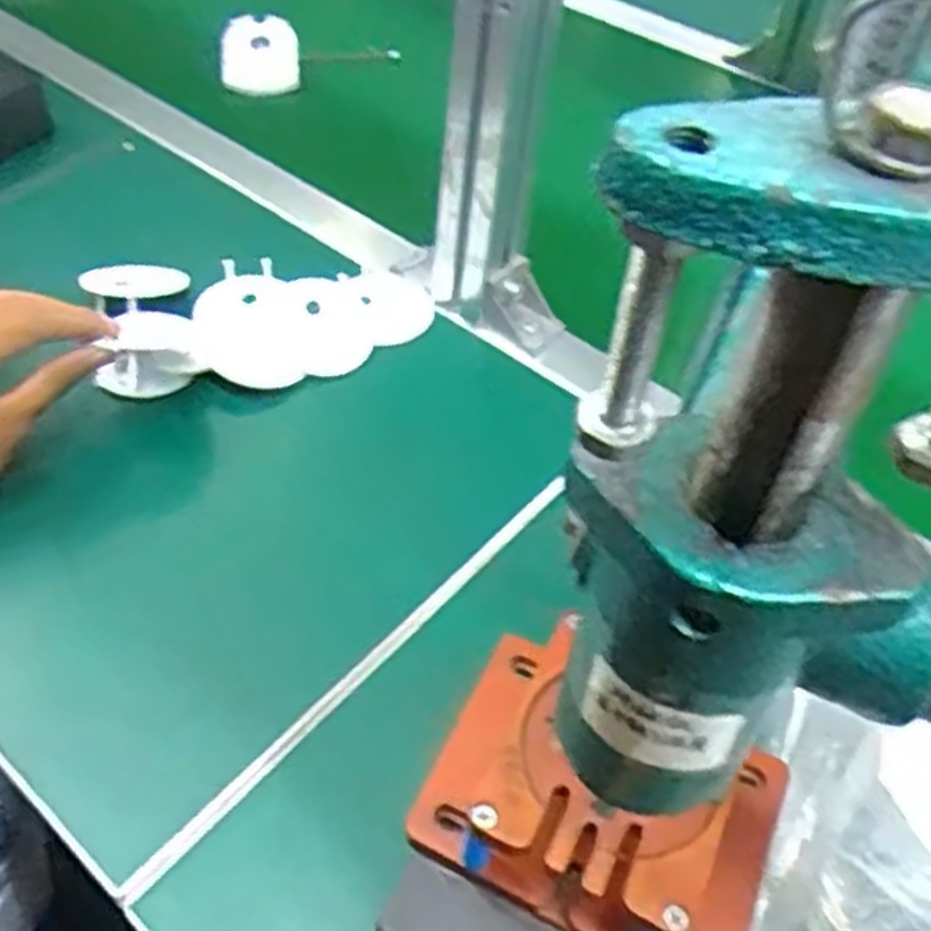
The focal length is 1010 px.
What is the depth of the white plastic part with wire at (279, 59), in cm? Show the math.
Endpoints: (219, 56), (400, 56)
Actual span: about 14.8 cm
Apparent span = 400 - 219 = 181 px
Depth = focal length * actual span / apparent span = 1010 * 14.8 / 181 = 82.6 cm
